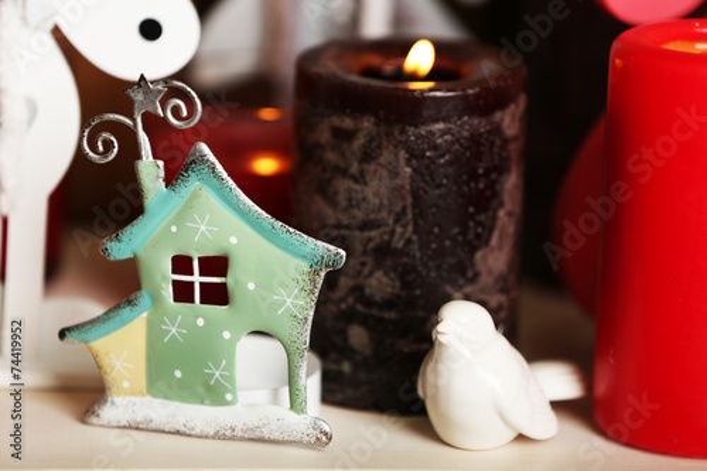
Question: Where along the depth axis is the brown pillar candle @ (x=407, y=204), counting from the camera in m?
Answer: 0.444 m

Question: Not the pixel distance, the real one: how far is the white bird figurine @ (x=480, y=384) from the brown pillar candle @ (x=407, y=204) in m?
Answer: 0.058 m

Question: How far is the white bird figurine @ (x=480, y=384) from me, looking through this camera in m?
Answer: 0.425 m

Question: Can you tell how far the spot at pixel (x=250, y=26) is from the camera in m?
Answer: 0.583 m

